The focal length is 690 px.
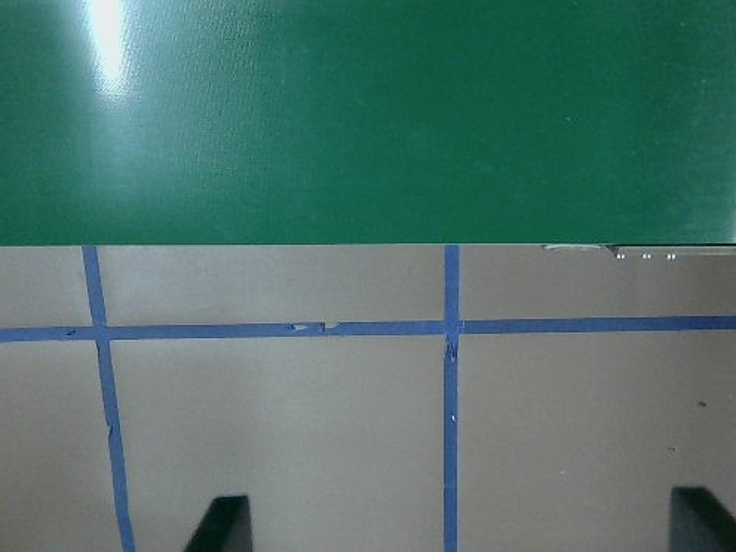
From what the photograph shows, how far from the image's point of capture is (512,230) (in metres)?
0.383

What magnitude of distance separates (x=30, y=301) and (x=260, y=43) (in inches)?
10.24

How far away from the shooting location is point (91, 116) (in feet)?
1.268

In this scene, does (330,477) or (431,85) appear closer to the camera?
(431,85)

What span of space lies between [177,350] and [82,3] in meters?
0.236

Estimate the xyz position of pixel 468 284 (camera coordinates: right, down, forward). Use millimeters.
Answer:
(68, 6, 469)

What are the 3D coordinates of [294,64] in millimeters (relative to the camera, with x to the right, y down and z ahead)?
(-39, -114, 371)

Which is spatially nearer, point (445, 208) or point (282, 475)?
point (445, 208)

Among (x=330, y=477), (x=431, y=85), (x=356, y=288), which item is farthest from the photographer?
(x=330, y=477)

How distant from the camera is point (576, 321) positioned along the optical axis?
470 mm

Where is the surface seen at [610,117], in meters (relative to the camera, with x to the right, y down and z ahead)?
(0.131, -0.085, 0.364)

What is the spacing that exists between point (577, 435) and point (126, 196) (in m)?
0.343

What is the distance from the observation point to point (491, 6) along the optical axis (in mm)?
354

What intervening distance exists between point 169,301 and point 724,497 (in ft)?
1.400

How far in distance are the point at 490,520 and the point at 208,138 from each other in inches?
13.48

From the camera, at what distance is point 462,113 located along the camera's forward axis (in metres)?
0.370

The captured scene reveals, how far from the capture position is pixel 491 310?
47.2 centimetres

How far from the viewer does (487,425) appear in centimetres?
49.7

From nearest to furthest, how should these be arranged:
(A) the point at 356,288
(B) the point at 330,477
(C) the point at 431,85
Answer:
1. (C) the point at 431,85
2. (A) the point at 356,288
3. (B) the point at 330,477

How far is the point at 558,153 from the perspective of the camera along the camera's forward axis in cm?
37.2

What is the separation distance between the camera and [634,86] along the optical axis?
0.359 meters

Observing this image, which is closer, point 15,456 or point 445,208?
point 445,208

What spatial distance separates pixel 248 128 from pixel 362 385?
205 millimetres
